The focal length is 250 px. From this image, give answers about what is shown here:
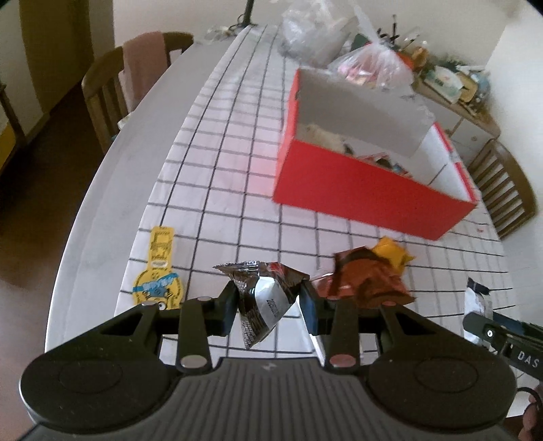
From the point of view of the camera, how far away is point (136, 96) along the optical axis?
2.203ft

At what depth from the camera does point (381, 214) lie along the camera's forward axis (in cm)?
31.5

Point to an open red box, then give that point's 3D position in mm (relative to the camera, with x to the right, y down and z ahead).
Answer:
(366,189), at (113, -42, 277)

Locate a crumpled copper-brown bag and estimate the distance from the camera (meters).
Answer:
[369,274], 0.233 meters

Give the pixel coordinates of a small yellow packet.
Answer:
(390, 252)

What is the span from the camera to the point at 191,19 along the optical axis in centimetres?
76.6

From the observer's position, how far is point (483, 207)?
1.458 ft

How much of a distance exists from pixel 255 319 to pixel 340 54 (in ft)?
2.54

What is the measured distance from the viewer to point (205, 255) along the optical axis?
27.2 cm

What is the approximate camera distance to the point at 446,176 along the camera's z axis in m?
0.34

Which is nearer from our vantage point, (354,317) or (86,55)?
(354,317)

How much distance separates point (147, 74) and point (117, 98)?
0.12 metres

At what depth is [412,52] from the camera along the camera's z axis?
72.8 cm

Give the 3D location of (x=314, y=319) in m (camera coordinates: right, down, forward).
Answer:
(0.019, 0.039, 0.099)

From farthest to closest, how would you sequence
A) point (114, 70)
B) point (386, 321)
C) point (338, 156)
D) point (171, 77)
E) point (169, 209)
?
point (114, 70) → point (171, 77) → point (169, 209) → point (338, 156) → point (386, 321)

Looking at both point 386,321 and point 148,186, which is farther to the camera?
point 148,186

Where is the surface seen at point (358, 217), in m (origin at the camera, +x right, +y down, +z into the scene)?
(0.121, -0.012, 0.328)

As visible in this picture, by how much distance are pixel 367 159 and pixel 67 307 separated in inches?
18.70

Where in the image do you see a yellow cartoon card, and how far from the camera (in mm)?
(160, 274), 239 mm

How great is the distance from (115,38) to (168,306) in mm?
1265

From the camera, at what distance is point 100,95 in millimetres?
527
